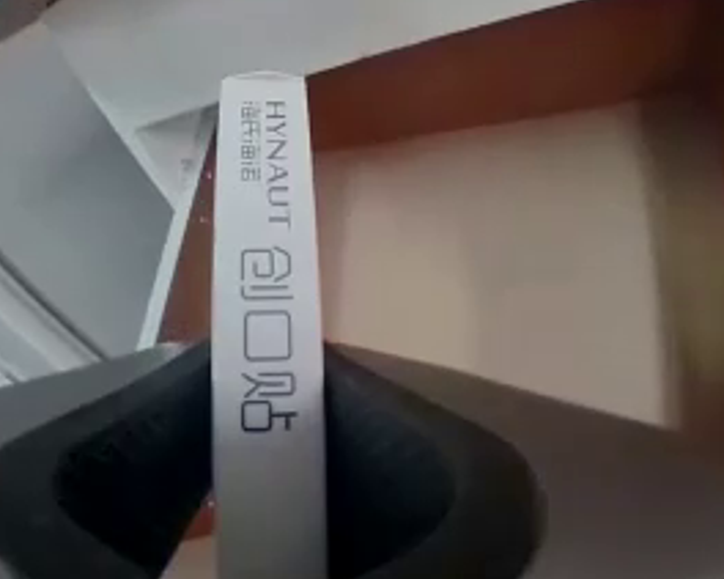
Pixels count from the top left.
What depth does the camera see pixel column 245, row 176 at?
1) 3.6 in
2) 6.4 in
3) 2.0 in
1

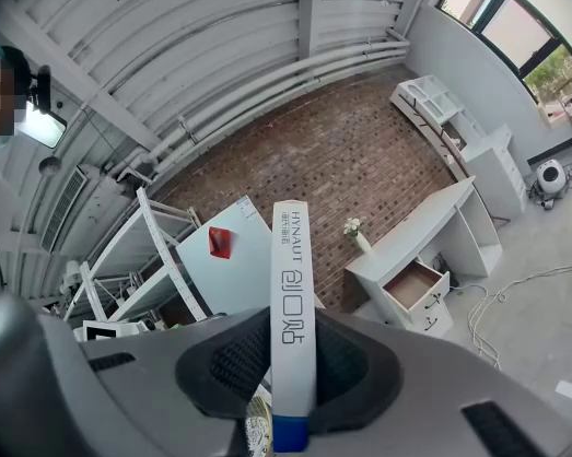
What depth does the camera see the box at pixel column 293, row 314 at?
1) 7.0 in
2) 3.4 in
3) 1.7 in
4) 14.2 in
2

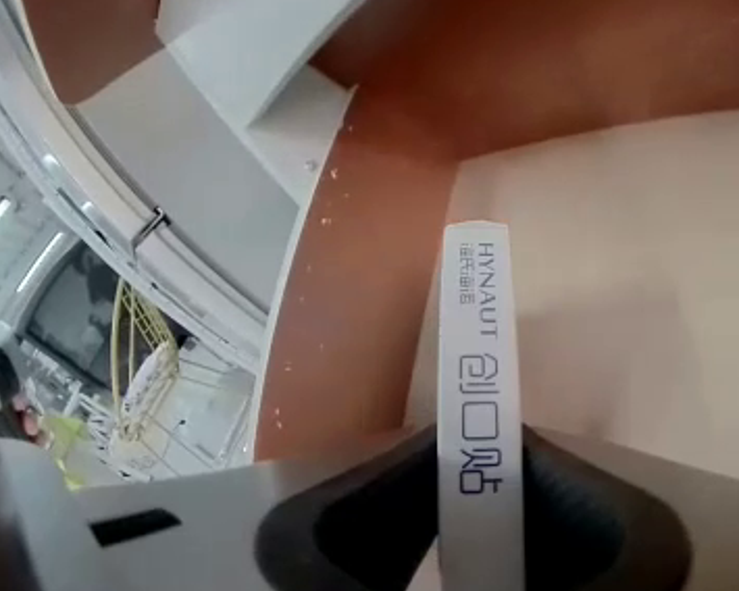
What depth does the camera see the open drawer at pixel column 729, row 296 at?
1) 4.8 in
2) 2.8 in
2

